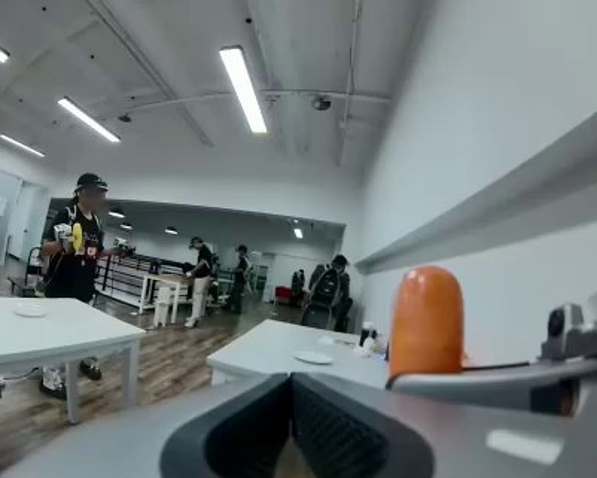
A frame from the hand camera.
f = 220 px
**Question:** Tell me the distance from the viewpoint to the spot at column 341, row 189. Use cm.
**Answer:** 365.5 cm

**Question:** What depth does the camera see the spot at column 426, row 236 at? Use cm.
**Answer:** 141.0 cm

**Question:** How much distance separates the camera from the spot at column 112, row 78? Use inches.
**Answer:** 91.0 in

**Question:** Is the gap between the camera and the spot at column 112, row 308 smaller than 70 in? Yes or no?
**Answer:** No

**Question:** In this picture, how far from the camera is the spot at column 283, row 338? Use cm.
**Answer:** 115.5 cm

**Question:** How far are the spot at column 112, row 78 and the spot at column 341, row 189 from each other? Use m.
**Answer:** 3.938 m

